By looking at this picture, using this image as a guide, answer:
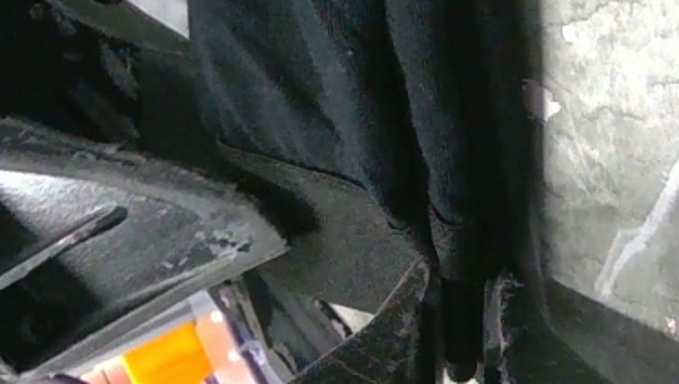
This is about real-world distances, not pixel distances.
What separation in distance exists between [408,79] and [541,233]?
35 millimetres

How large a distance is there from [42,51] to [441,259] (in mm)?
127

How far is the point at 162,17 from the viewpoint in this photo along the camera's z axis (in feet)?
1.167

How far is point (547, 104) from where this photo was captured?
11.4 centimetres

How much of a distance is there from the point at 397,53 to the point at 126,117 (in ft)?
0.346

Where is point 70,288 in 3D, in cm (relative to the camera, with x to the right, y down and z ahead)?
(-5.9, 2.2, 19.4)

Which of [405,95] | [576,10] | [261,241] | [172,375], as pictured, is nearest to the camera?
[576,10]

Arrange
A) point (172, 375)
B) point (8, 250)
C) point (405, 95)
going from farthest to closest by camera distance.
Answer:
1. point (172, 375)
2. point (8, 250)
3. point (405, 95)

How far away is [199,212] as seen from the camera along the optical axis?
0.171 metres

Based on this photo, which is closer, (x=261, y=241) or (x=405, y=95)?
(x=405, y=95)

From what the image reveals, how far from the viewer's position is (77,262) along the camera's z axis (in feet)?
0.623

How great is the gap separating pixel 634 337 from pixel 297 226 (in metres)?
0.090

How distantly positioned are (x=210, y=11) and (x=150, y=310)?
0.067 meters

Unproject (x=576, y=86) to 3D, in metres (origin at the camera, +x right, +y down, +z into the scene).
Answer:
(0.033, -0.015, 0.106)

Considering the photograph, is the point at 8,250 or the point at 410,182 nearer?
the point at 410,182

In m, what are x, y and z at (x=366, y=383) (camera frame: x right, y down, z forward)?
(0.003, 0.021, 0.089)

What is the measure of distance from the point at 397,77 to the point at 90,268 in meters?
0.093

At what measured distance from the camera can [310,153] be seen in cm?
17.0

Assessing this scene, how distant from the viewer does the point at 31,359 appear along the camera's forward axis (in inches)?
7.69

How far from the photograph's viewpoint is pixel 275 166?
0.182 m

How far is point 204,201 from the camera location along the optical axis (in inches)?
6.60

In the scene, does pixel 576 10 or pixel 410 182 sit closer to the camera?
pixel 576 10

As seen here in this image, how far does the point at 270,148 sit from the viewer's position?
18.2 cm
